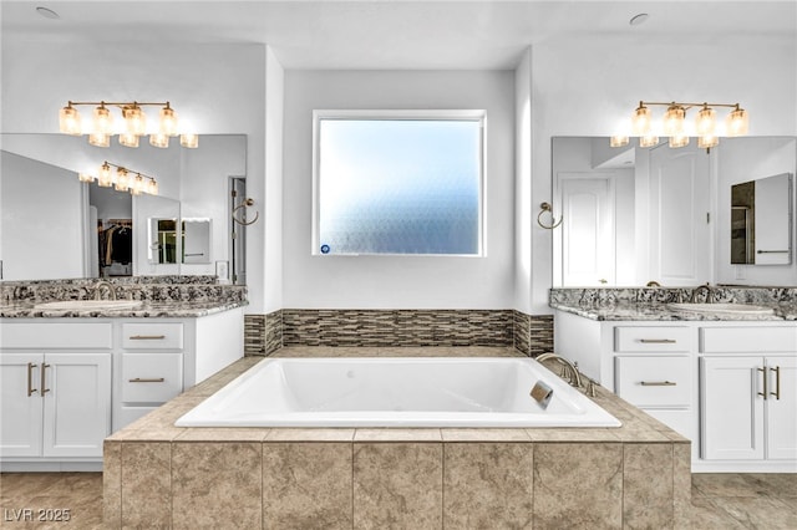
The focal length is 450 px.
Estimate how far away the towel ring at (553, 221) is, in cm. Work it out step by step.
Edges: (547, 202), (547, 230)
Real size ≈ 17.3 cm
Apparent size = 230 - 202 = 28 px
Depth = focal length · real size / apparent size = 450 · 17.3 / 28 = 278.0 cm
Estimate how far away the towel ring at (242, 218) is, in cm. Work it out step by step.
Edges: (246, 198), (246, 226)
Real size ≈ 17.4 cm
Apparent size = 226 - 198 = 28 px
Depth = focal length · real size / apparent size = 450 · 17.4 / 28 = 279.6 cm
